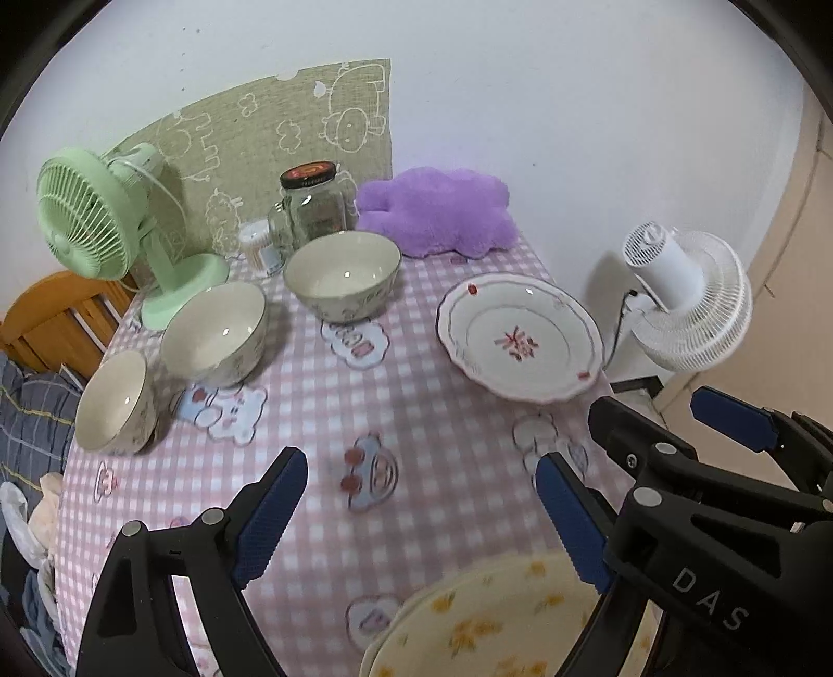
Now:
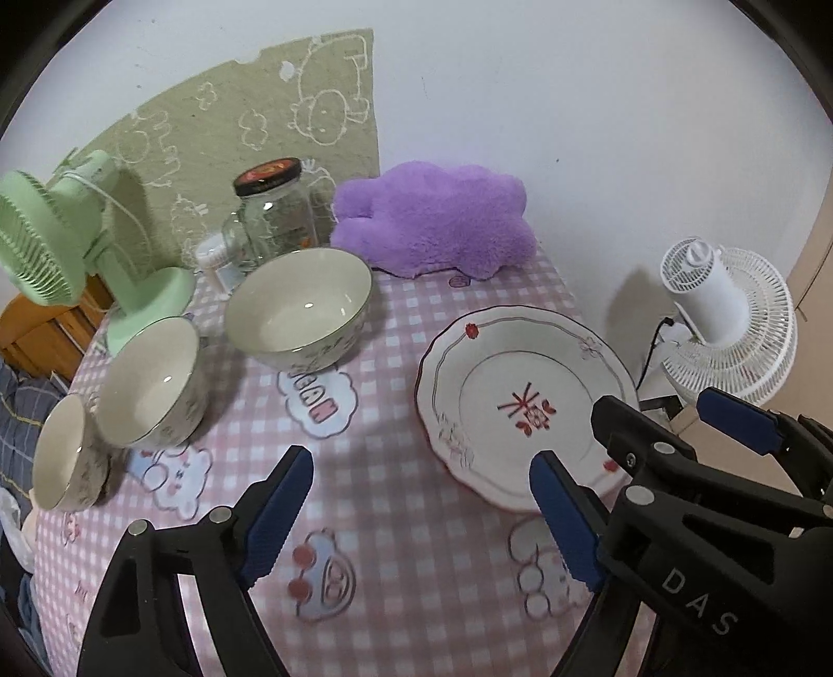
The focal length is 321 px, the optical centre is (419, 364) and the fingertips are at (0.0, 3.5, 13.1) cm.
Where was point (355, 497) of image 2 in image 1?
[393, 408]
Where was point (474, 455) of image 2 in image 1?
[481, 369]
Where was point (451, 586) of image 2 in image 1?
[473, 469]
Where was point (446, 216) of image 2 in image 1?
[448, 208]
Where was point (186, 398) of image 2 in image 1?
[257, 335]
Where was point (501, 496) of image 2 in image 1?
[503, 391]
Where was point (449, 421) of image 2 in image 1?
[461, 346]
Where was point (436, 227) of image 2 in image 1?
[440, 217]
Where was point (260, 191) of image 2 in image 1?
[304, 186]
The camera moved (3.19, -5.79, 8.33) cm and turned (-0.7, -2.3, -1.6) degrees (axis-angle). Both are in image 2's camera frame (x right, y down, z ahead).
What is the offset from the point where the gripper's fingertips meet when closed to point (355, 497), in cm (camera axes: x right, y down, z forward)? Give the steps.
Same point in image 1: (393, 408)
Lens distortion: too large to triangulate
Estimated depth ≈ 20.7 cm
Right of the camera ≈ -4.5 cm
Down from the camera ≈ 9.4 cm
From the fingertips = (right, down, depth) − fingertips = (-4.5, 9.4, 20.7) − (0.0, 3.5, 13.1) = (-4.5, 5.9, 7.6) cm
Between the fingers? no
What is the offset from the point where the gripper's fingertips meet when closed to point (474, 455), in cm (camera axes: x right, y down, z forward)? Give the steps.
Same point in image 1: (481, 369)
Lens distortion: small
Without the rotation = (481, 369) rotated by (0.7, 2.3, 1.6) degrees = (494, 367)
Shift in y = 367 − 455 = -88 px
Pixels from centre = 367 − 364 = 3 px
Depth = (focal length × move down − pixels from centre × move ahead) ÷ shift = (321 × (-5.79) − 3 × 8.33) ÷ (-88) = (-1858.59 − 24.99) ÷ (-88) = -1883.58 ÷ (-88) = 21.4 cm
Right of the camera ≈ 3.8 cm
Down from the camera ≈ 6.4 cm
From the fingertips = (right, down, depth) − fingertips = (3.8, 6.4, 21.4) − (0.0, 3.5, 13.1) = (3.8, 2.9, 8.3) cm
Between the fingers? no
